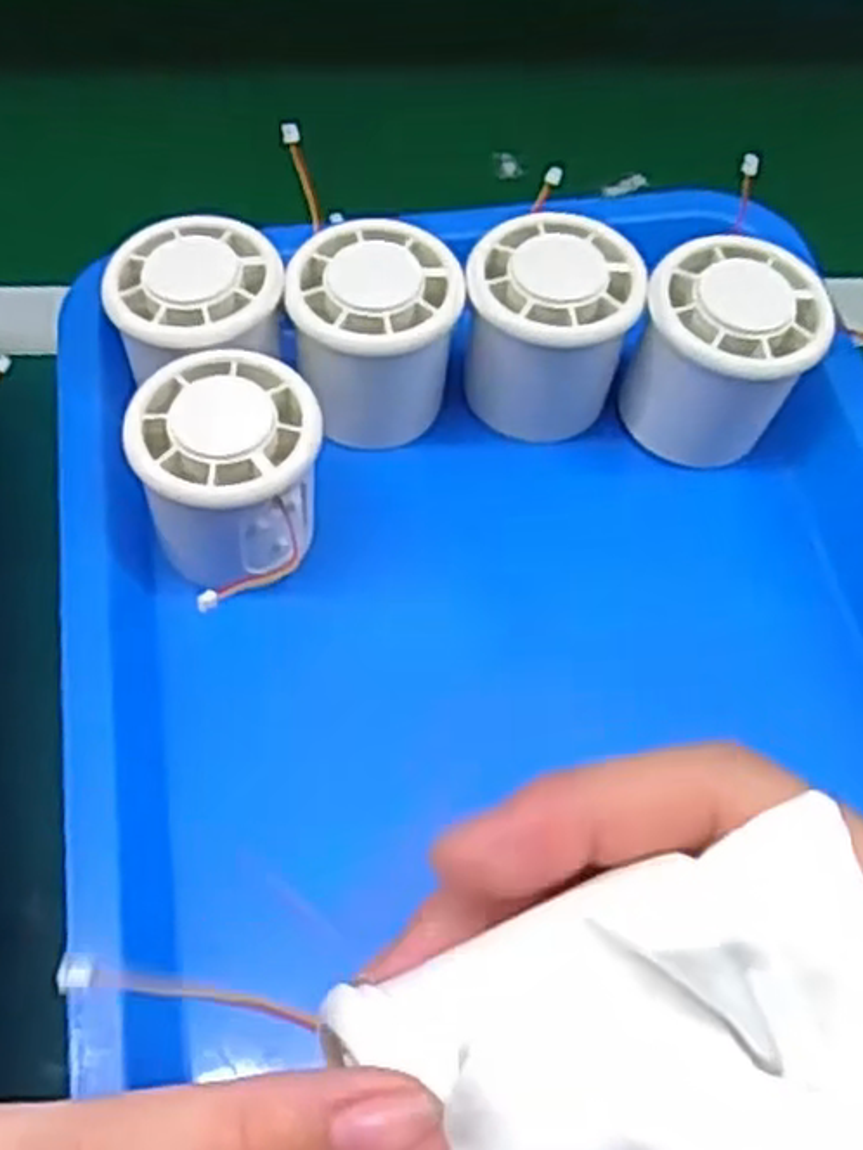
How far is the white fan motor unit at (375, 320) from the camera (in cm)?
39.4
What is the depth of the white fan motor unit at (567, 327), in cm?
39.6
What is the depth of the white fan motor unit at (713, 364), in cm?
38.6
